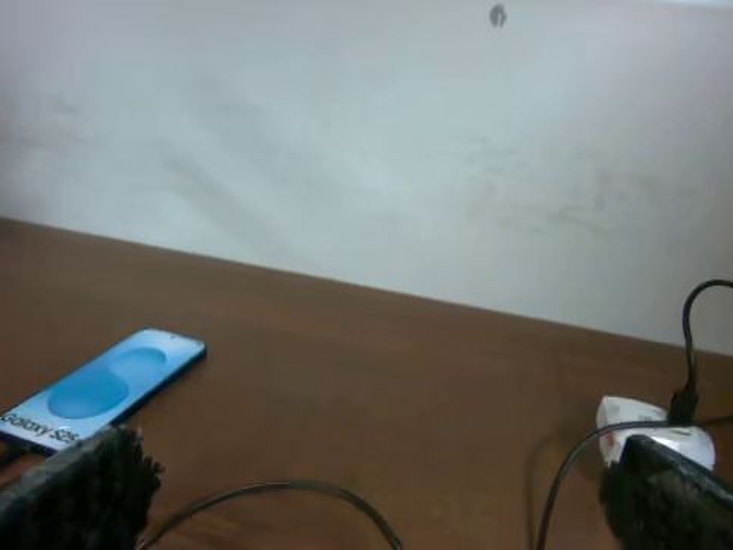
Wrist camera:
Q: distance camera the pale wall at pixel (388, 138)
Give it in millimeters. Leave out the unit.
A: 588
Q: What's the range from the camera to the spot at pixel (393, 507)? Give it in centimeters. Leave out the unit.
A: 33.1
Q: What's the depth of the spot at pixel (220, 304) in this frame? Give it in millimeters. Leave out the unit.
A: 572
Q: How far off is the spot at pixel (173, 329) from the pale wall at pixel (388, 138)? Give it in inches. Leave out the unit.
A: 12.6
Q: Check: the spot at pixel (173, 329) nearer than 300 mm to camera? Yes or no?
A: No.
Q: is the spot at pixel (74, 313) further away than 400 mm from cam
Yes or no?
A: Yes.
